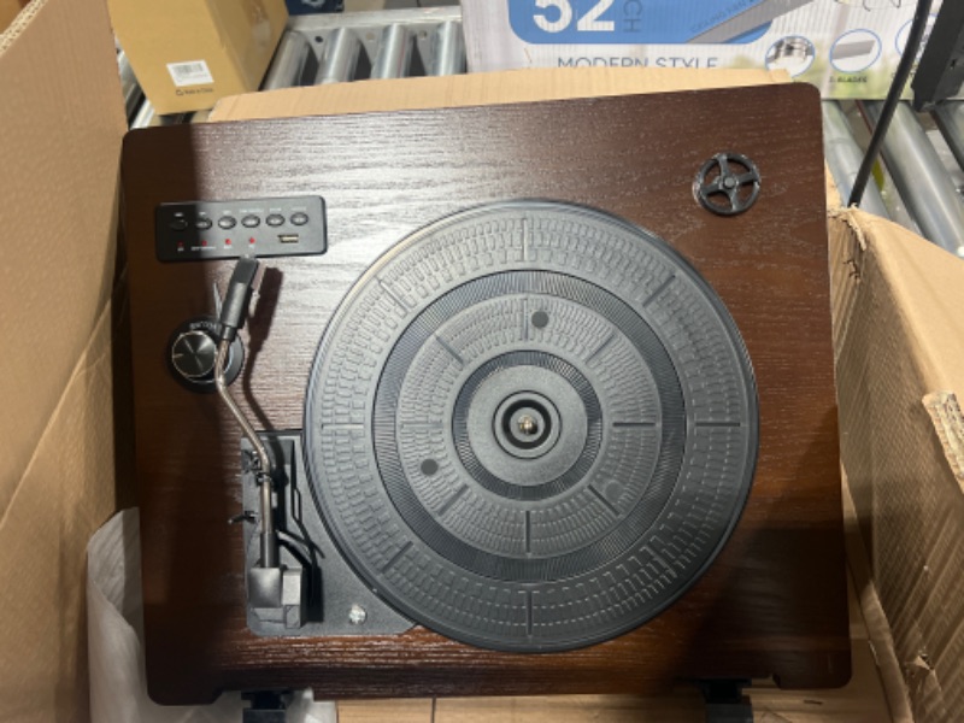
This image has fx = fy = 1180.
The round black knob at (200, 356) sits 0.587 meters from the camera.
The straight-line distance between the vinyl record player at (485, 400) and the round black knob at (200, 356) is 0.144 meters.
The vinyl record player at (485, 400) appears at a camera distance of 0.572 meters.
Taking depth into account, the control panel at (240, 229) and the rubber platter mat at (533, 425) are 0.178 meters apart.
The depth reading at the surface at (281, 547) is 0.573 meters.
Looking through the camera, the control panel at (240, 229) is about 0.595 meters away.
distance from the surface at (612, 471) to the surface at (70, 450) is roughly 0.264 meters
